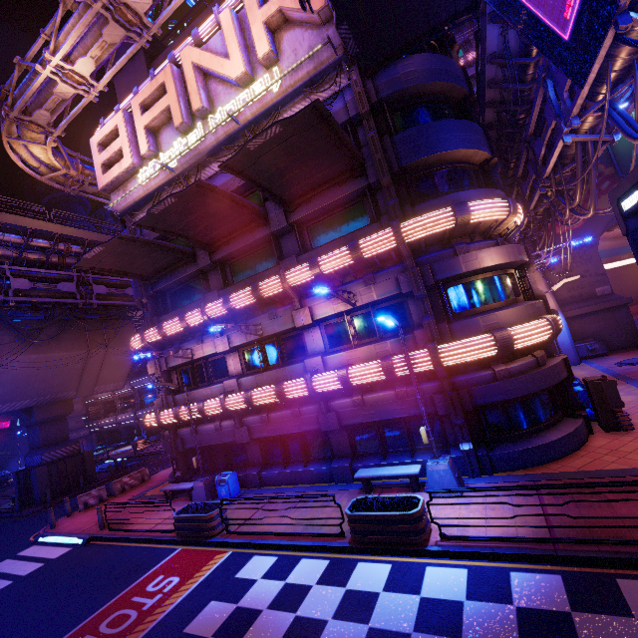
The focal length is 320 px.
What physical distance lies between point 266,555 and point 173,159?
59.6 ft

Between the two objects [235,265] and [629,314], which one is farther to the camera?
[629,314]

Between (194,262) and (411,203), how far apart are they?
11.6m

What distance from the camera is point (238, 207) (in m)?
13.6

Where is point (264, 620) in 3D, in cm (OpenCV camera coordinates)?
(-126, 701, 742)

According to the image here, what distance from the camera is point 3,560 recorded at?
15.3 metres

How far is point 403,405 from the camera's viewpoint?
12.5 meters

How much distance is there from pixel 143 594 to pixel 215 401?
7.53m

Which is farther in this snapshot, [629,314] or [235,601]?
[629,314]

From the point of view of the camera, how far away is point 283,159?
11633mm

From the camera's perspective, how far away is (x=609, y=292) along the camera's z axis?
26.3 metres

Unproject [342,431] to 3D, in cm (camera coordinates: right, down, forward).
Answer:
(104, 496, 1410)

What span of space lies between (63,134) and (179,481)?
2330 centimetres

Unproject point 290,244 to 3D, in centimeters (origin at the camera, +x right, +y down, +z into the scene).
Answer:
(-136, -355, 1526)

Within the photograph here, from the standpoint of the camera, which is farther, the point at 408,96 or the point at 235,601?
the point at 408,96

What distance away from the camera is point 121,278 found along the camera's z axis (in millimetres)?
27656

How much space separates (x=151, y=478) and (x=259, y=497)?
16.8 meters

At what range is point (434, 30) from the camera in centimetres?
1138

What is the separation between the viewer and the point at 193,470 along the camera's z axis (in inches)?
721

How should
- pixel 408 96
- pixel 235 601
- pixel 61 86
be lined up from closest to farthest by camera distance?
1. pixel 235 601
2. pixel 408 96
3. pixel 61 86

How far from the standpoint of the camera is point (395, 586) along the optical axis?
742 cm

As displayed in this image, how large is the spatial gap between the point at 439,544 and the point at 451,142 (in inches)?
528

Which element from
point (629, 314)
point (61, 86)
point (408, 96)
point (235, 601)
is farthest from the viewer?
point (629, 314)
